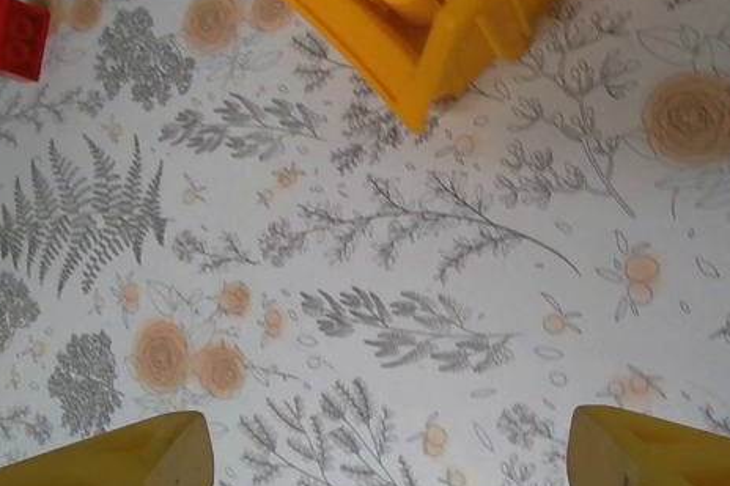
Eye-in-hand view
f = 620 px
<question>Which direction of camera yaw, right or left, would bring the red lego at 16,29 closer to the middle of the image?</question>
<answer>left</answer>
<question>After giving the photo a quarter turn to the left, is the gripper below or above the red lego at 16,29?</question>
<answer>above</answer>
